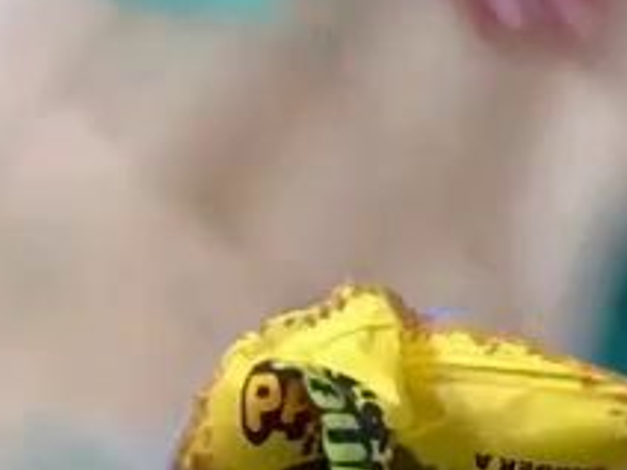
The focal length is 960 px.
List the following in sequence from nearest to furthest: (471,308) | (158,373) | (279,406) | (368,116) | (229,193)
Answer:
(279,406)
(158,373)
(471,308)
(229,193)
(368,116)

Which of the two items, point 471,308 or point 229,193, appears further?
point 229,193

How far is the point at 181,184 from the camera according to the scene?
0.488 metres

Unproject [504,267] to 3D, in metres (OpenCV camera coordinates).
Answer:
(0.091, 0.016, 0.464)

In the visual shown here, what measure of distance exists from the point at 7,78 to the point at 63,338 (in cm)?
18.5

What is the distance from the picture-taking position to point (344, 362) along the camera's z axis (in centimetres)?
10.6

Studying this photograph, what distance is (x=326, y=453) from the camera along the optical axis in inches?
3.78

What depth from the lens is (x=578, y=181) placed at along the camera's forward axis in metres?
0.507

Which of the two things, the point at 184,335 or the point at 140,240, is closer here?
the point at 184,335

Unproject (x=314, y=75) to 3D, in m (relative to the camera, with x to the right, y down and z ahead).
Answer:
(0.000, -0.089, 0.552)

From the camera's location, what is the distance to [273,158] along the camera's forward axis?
0.505 metres

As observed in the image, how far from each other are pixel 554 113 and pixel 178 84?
0.208 metres

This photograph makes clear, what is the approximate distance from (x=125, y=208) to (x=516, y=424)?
1.248 feet

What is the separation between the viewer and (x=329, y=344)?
4.29 inches

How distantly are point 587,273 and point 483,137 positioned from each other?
10.1cm

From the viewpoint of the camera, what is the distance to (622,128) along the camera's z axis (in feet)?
1.763

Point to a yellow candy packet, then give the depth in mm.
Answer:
(453, 430), 113 mm

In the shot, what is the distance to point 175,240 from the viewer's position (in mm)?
463
